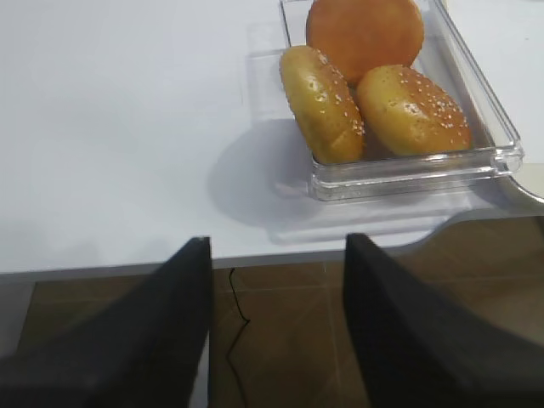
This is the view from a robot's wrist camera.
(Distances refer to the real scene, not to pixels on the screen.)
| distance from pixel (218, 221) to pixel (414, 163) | 0.14 meters |
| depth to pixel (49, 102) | 0.37 meters |
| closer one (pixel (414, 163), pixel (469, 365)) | pixel (469, 365) |
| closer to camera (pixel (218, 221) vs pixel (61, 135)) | pixel (218, 221) |
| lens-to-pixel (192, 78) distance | 0.39 meters |
